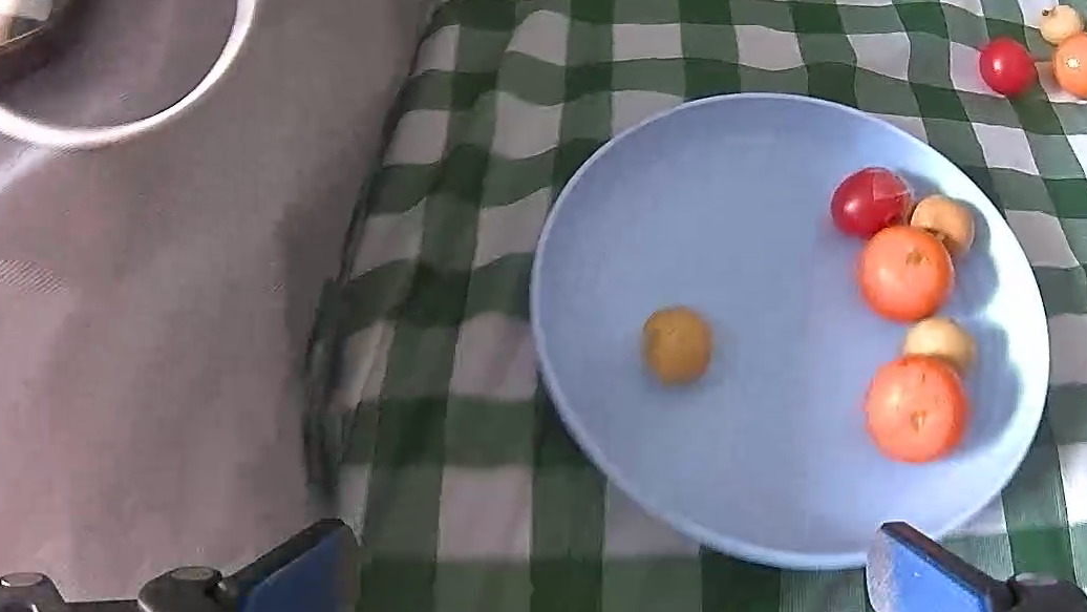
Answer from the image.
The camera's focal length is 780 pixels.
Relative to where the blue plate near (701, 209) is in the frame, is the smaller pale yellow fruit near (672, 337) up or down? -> down
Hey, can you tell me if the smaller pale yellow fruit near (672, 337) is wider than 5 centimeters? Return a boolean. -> false
